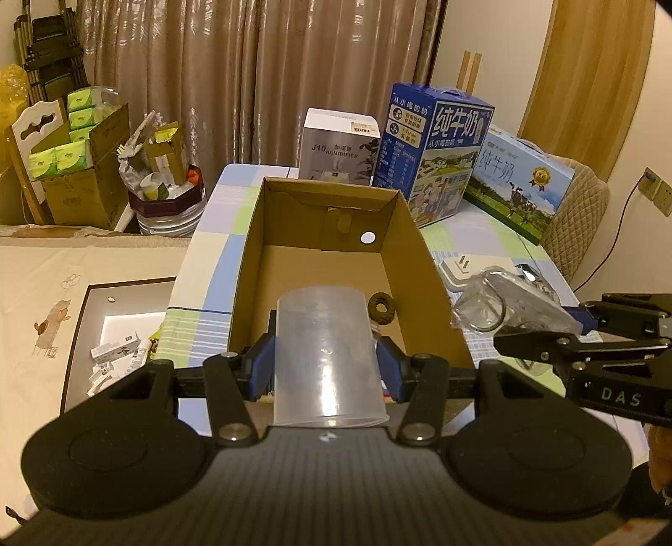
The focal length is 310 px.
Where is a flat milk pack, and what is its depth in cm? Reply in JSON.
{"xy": [517, 185], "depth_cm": 64.6}
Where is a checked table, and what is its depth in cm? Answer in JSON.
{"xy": [219, 219], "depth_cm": 56.6}
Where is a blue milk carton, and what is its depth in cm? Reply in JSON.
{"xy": [436, 151], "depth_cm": 49.7}
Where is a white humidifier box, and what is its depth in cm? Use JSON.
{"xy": [340, 147], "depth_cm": 51.5}
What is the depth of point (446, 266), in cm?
51.8
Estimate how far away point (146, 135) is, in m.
0.936
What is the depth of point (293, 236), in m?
0.518
